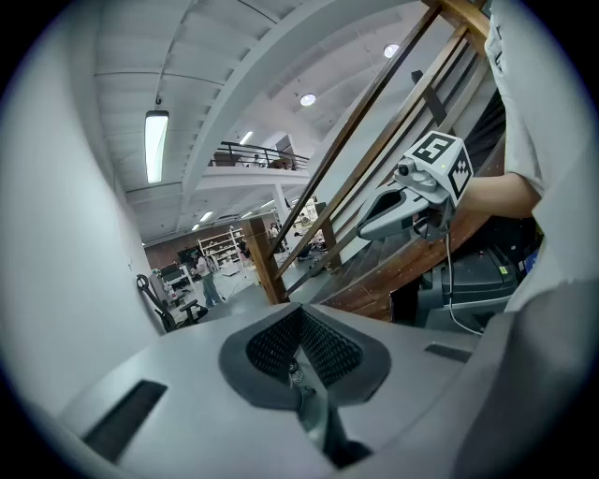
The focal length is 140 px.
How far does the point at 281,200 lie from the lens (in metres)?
4.19

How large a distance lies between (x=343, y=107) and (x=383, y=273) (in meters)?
7.23

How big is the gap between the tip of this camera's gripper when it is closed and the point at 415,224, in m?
0.20

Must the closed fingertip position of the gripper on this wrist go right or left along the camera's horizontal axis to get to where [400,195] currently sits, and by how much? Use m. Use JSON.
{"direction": "right", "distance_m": 0.156}

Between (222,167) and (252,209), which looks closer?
(222,167)

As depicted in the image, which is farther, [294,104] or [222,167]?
[294,104]

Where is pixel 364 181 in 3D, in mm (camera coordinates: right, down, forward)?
(972, -812, 1936)

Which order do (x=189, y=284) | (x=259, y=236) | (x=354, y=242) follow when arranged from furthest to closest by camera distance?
1. (x=189, y=284)
2. (x=354, y=242)
3. (x=259, y=236)

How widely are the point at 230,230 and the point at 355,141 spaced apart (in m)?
5.77

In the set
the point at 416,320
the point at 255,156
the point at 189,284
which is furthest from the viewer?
the point at 189,284

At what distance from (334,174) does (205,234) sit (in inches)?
246.73

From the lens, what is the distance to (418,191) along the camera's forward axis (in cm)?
17.0

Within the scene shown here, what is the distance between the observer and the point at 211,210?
4273 mm

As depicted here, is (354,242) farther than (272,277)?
Yes

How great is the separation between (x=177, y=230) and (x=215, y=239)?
183.0 centimetres

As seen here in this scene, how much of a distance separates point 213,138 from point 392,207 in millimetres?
1983

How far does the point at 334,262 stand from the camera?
2469mm

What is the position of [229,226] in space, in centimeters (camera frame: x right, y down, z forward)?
(-338.1, -43.9, 642.2)

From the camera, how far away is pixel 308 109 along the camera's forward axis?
15.304 feet

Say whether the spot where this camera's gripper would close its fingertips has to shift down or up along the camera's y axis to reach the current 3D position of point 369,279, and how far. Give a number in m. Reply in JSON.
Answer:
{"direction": "down", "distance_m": 0.233}

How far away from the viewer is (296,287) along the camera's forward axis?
1167 mm

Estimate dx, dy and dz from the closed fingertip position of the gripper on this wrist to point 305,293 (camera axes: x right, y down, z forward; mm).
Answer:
(89, 891, 2110)

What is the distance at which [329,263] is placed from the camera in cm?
287.9

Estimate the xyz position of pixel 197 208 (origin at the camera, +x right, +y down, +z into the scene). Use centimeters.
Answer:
(-339.4, -92.9, 408.3)

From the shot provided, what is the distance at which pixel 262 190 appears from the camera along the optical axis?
4778 millimetres

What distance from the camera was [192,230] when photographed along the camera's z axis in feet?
18.50

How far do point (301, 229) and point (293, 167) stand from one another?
2444 mm
